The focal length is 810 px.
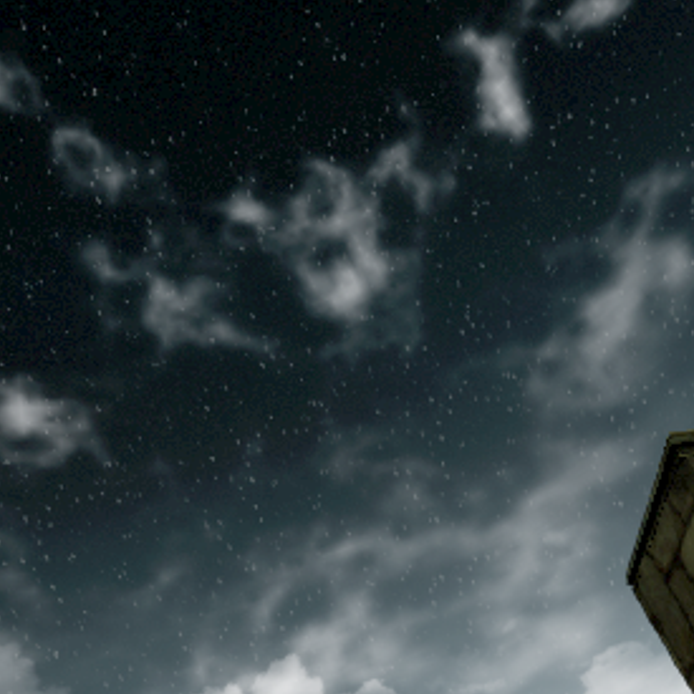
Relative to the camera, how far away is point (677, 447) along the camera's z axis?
3712 mm

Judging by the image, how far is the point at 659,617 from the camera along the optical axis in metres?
4.25

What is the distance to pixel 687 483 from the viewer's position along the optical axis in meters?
3.64

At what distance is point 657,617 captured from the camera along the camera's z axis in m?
4.28
